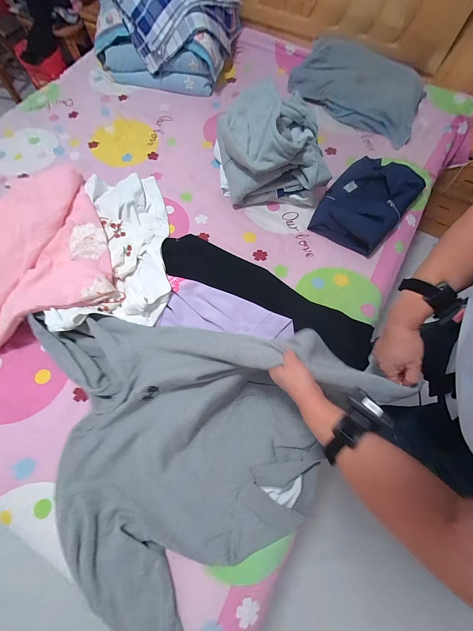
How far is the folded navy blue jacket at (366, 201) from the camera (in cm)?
84.6
